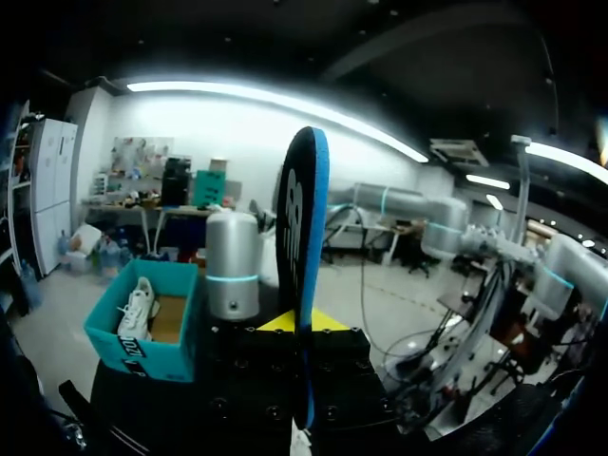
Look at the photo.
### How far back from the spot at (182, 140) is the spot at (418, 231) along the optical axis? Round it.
approximately 1.4 metres

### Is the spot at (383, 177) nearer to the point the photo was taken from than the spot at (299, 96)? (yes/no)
no

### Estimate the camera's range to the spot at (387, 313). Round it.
approximately 2.2 metres

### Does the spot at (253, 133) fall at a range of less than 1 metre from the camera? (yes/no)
no

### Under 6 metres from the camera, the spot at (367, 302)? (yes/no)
yes

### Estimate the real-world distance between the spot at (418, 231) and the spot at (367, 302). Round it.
approximately 2.3 metres

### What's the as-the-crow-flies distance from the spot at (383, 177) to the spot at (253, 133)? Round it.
approximately 2.7 metres

